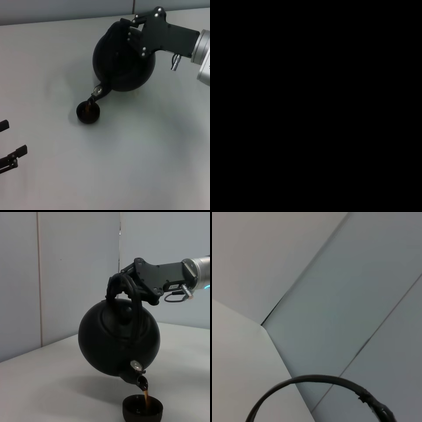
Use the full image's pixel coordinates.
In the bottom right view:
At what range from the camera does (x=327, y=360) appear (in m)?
0.607

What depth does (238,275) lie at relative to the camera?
0.757 metres

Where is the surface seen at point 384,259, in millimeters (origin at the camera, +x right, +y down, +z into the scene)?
(158, -136, 617)

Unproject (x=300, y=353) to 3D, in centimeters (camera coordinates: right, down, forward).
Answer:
(-4.3, 9.5, 68.3)

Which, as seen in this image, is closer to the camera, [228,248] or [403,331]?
[403,331]

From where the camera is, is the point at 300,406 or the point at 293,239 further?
the point at 293,239

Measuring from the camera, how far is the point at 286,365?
704 mm

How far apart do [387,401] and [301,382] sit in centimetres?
23.6

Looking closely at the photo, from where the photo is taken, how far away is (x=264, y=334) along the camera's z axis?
0.810 metres

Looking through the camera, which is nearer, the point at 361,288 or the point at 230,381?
the point at 230,381

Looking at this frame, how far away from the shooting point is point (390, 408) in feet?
1.474

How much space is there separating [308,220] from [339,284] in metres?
0.217

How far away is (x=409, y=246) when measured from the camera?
22.90 inches

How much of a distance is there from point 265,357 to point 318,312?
0.583 ft

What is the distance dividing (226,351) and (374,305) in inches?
12.81

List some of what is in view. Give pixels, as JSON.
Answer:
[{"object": "thin black cable", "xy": [327, 378]}]

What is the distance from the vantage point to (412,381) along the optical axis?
442 mm

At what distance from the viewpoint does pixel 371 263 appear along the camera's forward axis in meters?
0.643
